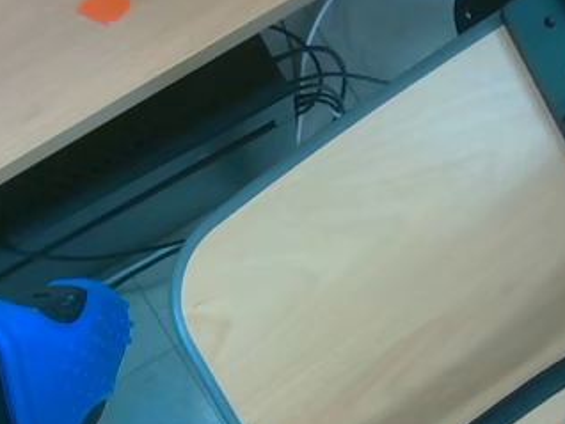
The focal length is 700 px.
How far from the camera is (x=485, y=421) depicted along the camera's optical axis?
1.167ft

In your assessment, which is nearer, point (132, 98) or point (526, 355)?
point (526, 355)

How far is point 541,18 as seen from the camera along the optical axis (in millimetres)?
386

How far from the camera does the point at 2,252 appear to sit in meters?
0.581

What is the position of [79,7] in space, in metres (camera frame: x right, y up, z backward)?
(-0.113, 0.114, -0.415)

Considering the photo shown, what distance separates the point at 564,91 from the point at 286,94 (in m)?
0.260

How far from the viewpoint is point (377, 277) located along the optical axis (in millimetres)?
389

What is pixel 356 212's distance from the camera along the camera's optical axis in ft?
1.279

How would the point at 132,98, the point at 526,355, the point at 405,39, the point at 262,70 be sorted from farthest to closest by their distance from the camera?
the point at 405,39 > the point at 262,70 > the point at 132,98 > the point at 526,355

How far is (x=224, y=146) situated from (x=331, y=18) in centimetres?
55.9

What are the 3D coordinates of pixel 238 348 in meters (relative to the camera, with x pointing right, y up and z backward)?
(-0.024, -0.077, -0.390)

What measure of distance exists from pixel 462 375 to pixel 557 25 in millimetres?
201

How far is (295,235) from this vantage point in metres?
0.390

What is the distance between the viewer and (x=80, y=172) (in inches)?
22.17

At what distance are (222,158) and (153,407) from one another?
2.029 feet

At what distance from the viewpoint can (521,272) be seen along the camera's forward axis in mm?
388

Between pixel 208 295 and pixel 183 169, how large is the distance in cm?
26.6

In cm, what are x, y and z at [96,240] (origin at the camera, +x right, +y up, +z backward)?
(-18.6, -3.0, -71.9)

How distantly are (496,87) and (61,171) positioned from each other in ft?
1.100

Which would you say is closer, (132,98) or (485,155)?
(485,155)

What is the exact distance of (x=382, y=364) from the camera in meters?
0.388

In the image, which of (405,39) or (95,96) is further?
(405,39)

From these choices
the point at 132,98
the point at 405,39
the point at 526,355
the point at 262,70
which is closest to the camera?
the point at 526,355
